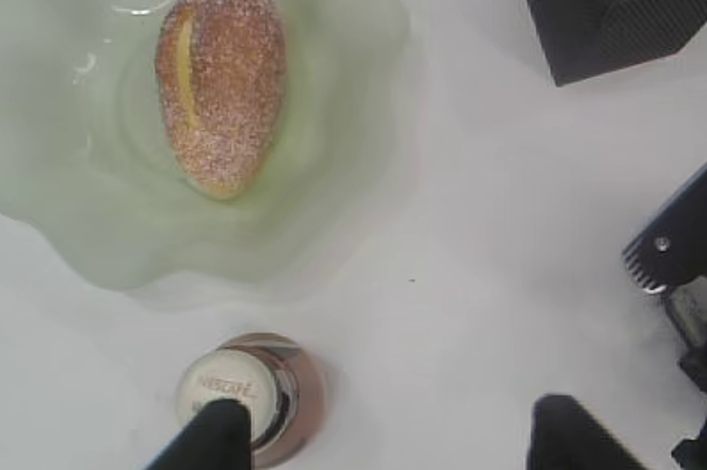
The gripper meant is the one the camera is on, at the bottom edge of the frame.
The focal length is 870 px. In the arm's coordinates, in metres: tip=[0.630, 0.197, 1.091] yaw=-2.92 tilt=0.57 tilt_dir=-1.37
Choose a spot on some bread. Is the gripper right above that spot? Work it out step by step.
Bread: pixel (225, 81)
Spot straight below the gripper: (368, 420)
Offset right in the image: about -0.069 m
Offset up in the image: about 0.155 m
Image right, in the arm's axes = (cos(yaw), sin(yaw)) = (cos(-2.92), sin(-2.92)) = (-0.976, -0.220)
Image up, in the arm's axes = (-sin(yaw), cos(yaw)) = (0.220, -0.976)
Move = offset right * image right + offset up * image up = -0.069 * (-0.976, -0.220) + 0.155 * (0.220, -0.976) = (0.101, -0.136) m
New position = tip + move = (0.630, 0.197) + (0.101, -0.136) = (0.731, 0.061) m
Length of the move = sqrt(0.101^2 + (-0.136)^2) = 0.169 m
Lined up (within 0.02 m)? 0.169 >= 0.02, so no
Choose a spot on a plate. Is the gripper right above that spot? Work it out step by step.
Plate: pixel (18, 45)
Spot straight below the gripper: (368, 420)
Offset right in the image: about -0.177 m
Offset up in the image: about 0.183 m
Image right, in the arm's axes = (cos(yaw), sin(yaw)) = (cos(-2.92), sin(-2.92)) = (-0.976, -0.220)
Image up, in the arm's axes = (-sin(yaw), cos(yaw)) = (0.220, -0.976)
Move = offset right * image right + offset up * image up = -0.177 * (-0.976, -0.220) + 0.183 * (0.220, -0.976) = (0.213, -0.140) m
New position = tip + move = (0.630, 0.197) + (0.213, -0.140) = (0.843, 0.057) m
Length of the move = sqrt(0.213^2 + (-0.140)^2) = 0.255 m
Lined up (within 0.02 m)? 0.255 >= 0.02, so no
